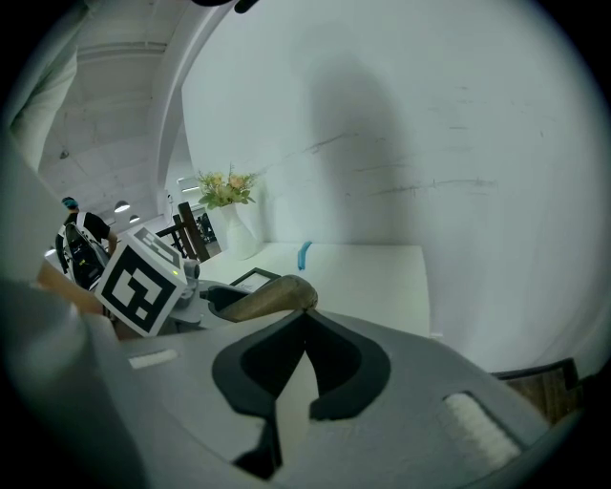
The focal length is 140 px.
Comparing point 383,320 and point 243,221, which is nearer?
point 383,320

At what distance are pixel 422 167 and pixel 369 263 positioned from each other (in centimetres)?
23.3

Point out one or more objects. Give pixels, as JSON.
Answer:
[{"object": "brown case", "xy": [263, 299]}]

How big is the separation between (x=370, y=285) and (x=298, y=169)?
0.358 metres

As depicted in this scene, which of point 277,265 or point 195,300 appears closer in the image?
point 195,300

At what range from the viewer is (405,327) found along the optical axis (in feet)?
0.484

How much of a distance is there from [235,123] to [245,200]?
33.4cm

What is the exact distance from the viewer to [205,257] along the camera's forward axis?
203.4 centimetres

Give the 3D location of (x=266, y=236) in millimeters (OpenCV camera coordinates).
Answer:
(-170, -28, 612)

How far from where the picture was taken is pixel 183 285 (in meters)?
0.091

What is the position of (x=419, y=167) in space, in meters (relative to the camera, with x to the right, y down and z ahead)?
(0.234, -0.155, 0.232)

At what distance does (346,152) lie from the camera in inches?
11.99

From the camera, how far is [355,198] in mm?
340

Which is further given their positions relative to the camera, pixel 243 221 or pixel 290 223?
pixel 243 221

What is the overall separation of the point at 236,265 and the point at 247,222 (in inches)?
10.34

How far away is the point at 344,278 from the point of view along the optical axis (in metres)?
0.277

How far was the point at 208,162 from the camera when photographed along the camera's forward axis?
2.188 ft

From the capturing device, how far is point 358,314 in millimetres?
192
